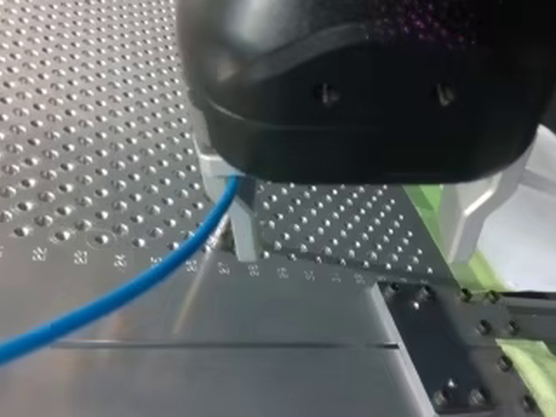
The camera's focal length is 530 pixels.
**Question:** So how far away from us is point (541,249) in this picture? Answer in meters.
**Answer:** 0.502 m

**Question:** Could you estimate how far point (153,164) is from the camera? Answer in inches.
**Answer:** 14.8 in

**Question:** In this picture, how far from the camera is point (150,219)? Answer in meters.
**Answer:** 0.333 m

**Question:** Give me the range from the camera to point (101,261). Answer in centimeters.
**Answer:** 29.5 cm

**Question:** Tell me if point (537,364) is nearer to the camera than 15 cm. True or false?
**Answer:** False

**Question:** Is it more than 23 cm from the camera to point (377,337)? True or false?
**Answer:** True

